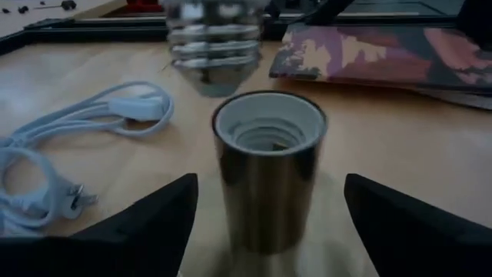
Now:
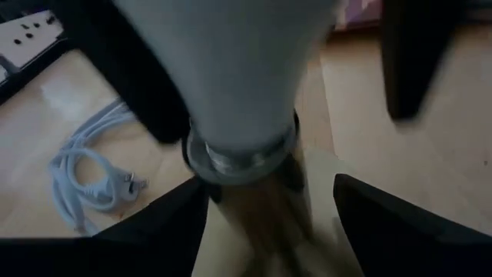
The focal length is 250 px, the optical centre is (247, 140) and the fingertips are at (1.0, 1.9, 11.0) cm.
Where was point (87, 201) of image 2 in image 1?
[11, 215]
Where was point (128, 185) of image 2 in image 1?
[72, 199]
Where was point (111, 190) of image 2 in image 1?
[48, 202]
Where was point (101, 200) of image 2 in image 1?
[31, 214]
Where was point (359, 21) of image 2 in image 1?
[340, 77]
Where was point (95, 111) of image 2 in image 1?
[49, 111]
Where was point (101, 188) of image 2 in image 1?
[36, 200]
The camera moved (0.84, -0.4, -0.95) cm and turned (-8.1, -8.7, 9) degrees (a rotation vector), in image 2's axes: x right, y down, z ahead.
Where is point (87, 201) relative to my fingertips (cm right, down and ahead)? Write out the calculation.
Match in image 1: (11, 215)
Lens distortion: small
Without the rotation = (11, 215) rotated by (8.1, 8.7, -9) degrees = (90, 199)
Disparity in x = 90 - 87 = 3 px, too small to triangulate
Estimated depth ≈ 19.0 cm
Right of the camera ≈ -12.4 cm
Down from the camera ≈ 4.7 cm
From the fingertips = (right, down, depth) - fingertips = (-12.4, 4.7, 19.0) - (1.0, 1.9, 11.0) = (-13.4, 2.8, 8.0) cm
If I closed now, would that point be between the fingertips? no
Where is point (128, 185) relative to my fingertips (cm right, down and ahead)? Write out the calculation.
Match in image 1: (72, 199)
Lens distortion: small
Without the rotation = (72, 199) rotated by (8.1, 8.7, -9) degrees = (134, 180)
Disparity in x = 134 - 128 = 6 px, too small to triangulate
Estimated depth ≈ 18.1 cm
Right of the camera = (x - centre x) × depth / focal length = (128 - 247) × 18.1 / 250 = -8.6 cm
Down from the camera = (y - centre y) × depth / focal length = (185 - 140) × 18.1 / 250 = 3.3 cm
From the fingertips = (right, down, depth) - fingertips = (-8.6, 3.3, 18.1) - (1.0, 1.9, 11.0) = (-9.6, 1.4, 7.1) cm
If I closed now, would that point be between the fingertips? no
